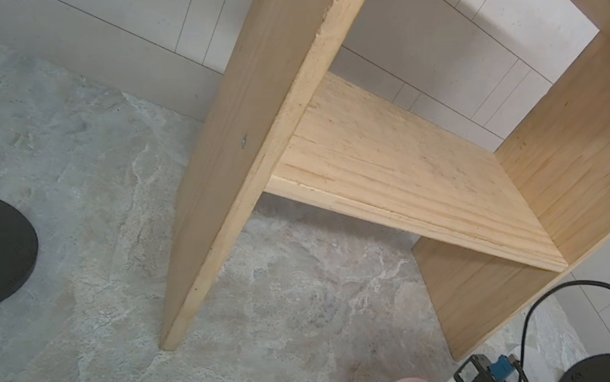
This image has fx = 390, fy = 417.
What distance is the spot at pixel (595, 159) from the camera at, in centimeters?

39.4 centimeters

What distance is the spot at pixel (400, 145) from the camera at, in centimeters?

39.7 centimeters

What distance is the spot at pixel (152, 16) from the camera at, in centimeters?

56.2 centimeters

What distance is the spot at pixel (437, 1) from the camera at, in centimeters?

55.4 centimeters

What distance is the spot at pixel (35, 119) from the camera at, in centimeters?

49.0 centimeters

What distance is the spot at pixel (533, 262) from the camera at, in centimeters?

39.0 centimeters

